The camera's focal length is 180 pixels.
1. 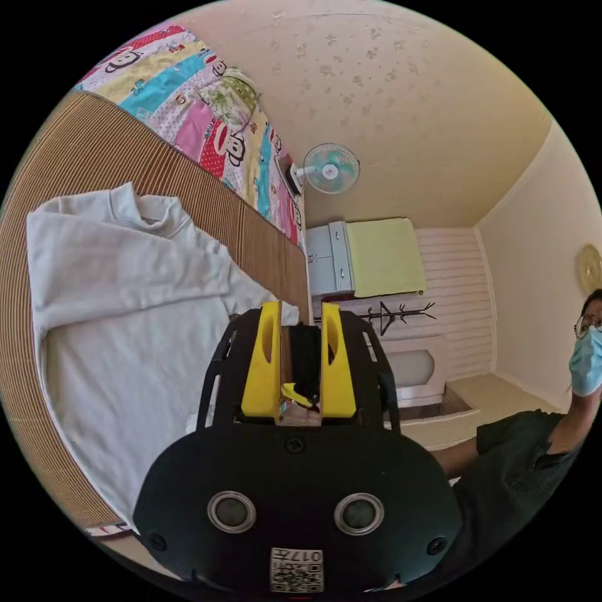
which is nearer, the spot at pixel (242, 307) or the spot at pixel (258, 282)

spot at pixel (242, 307)

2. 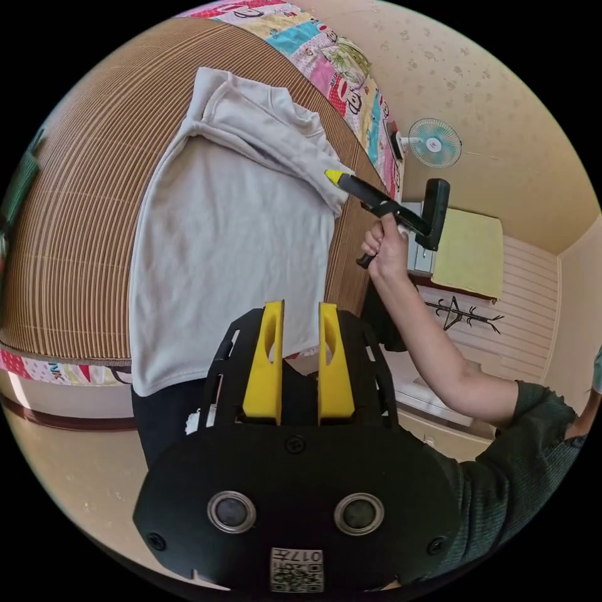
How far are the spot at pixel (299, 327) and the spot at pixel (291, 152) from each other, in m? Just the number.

0.44

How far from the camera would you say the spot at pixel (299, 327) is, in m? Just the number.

0.49

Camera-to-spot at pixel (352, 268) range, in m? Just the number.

0.67

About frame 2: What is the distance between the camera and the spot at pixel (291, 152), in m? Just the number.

0.29

